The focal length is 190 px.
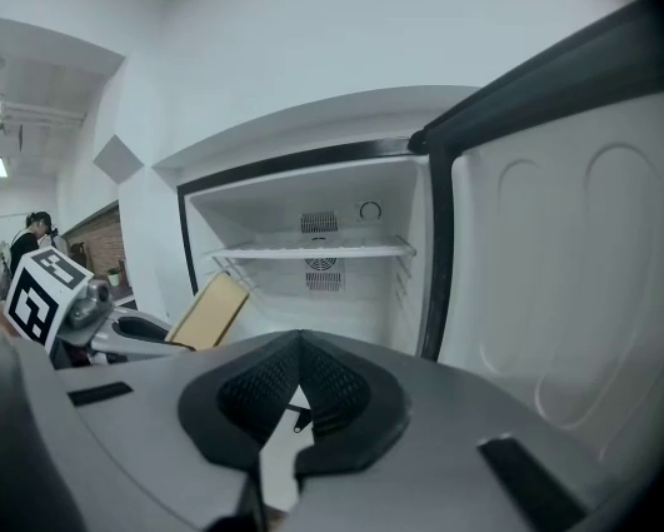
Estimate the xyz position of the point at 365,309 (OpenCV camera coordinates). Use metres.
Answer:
(0.086, 0.111, 0.483)

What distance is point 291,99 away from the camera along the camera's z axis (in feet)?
1.317

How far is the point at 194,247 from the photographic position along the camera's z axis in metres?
0.289

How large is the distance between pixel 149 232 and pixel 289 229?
75.2 centimetres

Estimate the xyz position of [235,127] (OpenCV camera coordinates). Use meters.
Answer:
(-0.301, -0.443, 0.457)

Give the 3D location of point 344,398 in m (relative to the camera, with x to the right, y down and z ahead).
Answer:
(0.007, 0.057, 0.074)

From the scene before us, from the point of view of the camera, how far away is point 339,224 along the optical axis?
16.97 inches

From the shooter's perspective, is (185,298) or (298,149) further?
(185,298)

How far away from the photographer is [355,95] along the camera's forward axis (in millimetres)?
390

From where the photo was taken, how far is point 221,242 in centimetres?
35.0

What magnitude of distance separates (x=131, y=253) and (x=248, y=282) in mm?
915

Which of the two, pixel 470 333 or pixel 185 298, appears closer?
pixel 470 333

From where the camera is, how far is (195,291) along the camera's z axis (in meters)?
0.310

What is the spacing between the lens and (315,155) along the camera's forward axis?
0.673 ft

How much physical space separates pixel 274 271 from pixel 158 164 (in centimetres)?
77.5

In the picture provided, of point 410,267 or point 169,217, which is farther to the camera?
point 169,217

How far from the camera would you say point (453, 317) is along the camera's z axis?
0.496ft

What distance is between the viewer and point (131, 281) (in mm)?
759

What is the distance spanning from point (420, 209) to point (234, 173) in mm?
258

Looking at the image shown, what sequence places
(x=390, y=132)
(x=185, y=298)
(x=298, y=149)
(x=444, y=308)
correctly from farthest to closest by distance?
(x=185, y=298), (x=298, y=149), (x=390, y=132), (x=444, y=308)

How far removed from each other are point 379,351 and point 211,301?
17.9 centimetres

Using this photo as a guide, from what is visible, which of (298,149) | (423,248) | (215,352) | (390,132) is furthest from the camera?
(298,149)

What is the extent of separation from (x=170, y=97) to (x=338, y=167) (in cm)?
94.0
